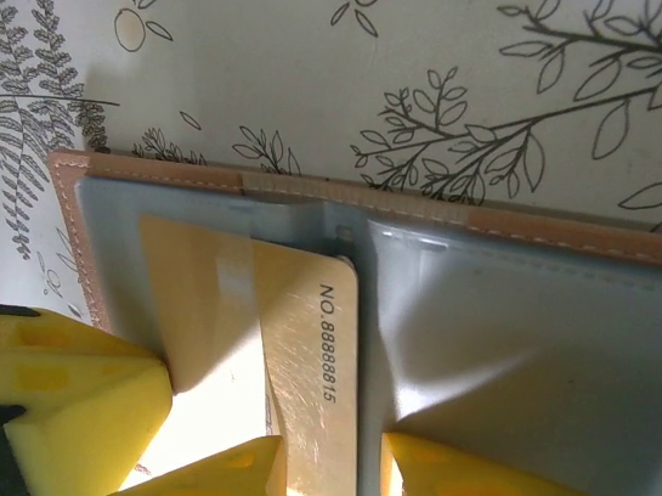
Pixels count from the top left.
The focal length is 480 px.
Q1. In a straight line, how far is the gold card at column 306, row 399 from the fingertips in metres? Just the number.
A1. 0.012

